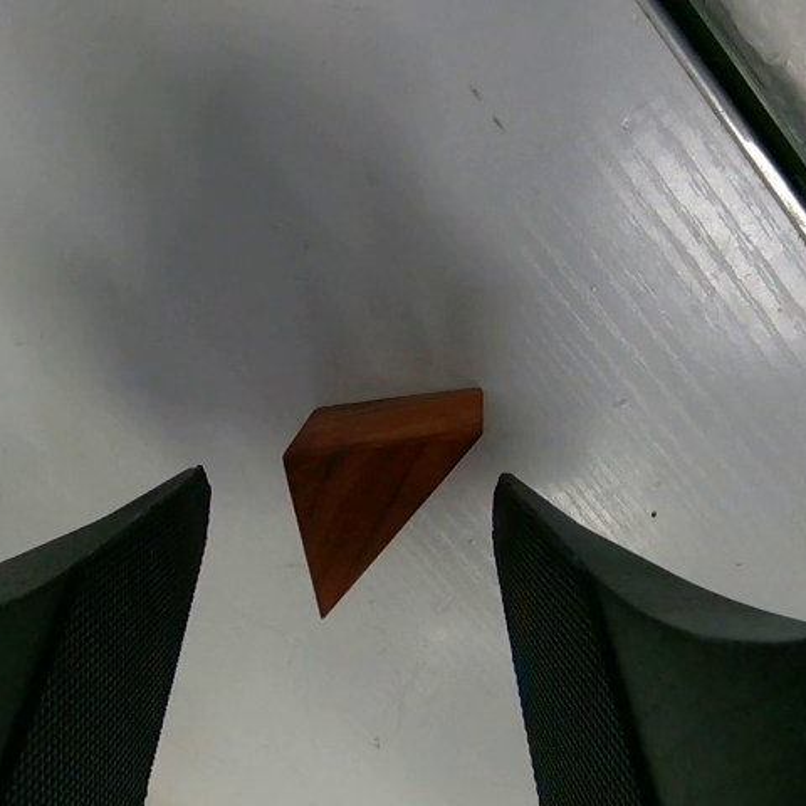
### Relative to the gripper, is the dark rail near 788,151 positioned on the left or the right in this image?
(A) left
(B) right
B

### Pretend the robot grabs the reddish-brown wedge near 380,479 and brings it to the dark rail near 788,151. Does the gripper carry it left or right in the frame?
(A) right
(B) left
A

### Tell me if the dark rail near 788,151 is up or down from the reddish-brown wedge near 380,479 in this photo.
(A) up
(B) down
A

